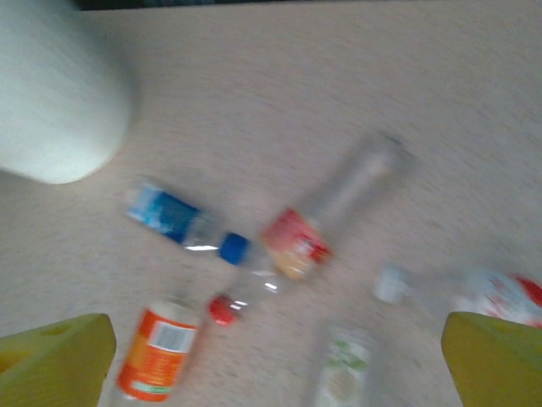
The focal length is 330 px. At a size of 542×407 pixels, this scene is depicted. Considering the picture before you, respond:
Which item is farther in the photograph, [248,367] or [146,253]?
[146,253]

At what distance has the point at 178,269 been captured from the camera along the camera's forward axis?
1.272 feet

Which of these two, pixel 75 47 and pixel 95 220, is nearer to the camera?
pixel 75 47

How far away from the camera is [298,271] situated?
0.981ft

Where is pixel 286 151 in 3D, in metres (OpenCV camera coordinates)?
(0.017, -0.066, 0.394)

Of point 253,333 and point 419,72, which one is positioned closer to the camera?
point 253,333

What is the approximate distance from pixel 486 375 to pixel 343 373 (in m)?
0.199

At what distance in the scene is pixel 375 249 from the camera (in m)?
0.332

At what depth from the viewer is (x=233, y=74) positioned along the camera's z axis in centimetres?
45.4

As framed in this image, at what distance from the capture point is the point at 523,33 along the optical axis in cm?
35.5

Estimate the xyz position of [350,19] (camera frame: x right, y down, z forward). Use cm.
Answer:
(10.1, -24.1, 42.5)

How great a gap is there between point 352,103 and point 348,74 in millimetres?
42

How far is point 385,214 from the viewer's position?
1.113 feet

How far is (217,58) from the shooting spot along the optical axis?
47.1 centimetres

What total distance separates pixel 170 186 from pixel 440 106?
33.2 cm

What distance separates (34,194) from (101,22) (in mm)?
321

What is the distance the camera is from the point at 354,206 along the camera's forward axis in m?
0.304

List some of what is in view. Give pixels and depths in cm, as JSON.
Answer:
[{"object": "blue-labelled bottle", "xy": [165, 212], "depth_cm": 35.0}, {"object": "green-labelled bottle", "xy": [343, 376], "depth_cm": 25.3}, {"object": "orange bottle", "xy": [157, 356], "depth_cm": 30.3}, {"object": "red-labelled bottle", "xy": [296, 245], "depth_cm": 29.4}]
